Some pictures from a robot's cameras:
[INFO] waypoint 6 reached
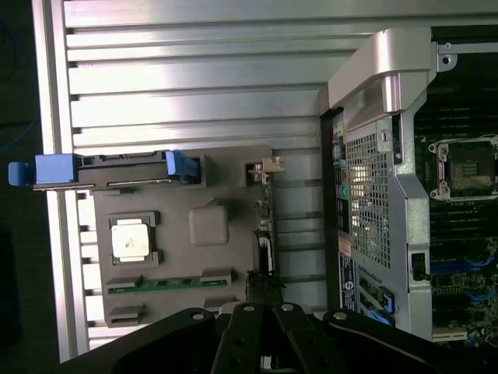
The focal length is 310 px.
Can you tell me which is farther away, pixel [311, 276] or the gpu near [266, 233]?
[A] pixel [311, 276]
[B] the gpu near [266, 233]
[A]
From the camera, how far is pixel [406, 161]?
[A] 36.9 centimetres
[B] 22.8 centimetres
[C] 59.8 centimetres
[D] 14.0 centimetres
[B]
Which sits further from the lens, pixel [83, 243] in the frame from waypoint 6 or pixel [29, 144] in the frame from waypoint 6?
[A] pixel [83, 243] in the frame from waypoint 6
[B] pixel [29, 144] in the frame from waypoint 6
[B]
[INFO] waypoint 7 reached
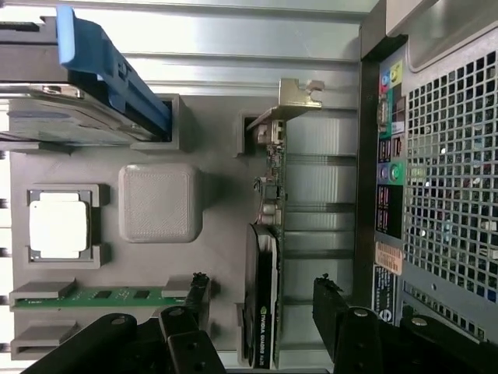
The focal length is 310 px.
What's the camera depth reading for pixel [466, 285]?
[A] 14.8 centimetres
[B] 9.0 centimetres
[A]
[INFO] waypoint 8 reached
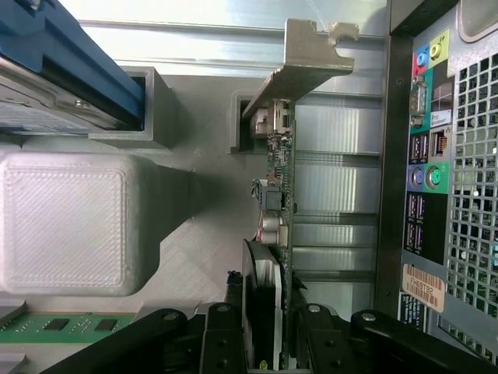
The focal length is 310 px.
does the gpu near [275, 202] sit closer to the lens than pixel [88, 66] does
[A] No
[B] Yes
[A]
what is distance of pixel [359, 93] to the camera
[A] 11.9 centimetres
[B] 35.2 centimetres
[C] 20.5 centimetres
[C]
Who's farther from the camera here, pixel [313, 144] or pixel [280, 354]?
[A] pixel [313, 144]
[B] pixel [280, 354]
[A]
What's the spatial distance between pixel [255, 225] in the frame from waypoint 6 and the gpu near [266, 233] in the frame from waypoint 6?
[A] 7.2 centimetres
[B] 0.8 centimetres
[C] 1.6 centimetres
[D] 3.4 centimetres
[A]
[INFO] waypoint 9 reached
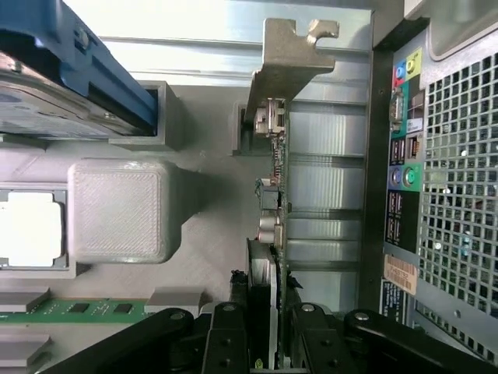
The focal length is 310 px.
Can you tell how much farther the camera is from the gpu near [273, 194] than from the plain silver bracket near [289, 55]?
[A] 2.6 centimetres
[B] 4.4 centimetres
[B]
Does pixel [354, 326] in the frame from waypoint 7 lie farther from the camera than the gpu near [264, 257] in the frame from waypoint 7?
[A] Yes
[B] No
[B]
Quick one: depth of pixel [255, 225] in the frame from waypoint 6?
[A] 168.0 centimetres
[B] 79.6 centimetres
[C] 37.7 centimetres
[C]
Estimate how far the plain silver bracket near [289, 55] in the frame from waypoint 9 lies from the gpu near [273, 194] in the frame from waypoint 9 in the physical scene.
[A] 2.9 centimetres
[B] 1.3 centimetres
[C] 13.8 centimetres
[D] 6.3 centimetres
[D]
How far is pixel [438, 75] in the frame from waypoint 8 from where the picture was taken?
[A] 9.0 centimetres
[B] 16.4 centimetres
[B]
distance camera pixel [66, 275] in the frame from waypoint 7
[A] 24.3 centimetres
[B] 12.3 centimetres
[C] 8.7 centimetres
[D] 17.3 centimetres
[A]
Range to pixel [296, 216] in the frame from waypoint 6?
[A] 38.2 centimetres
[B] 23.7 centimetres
[A]
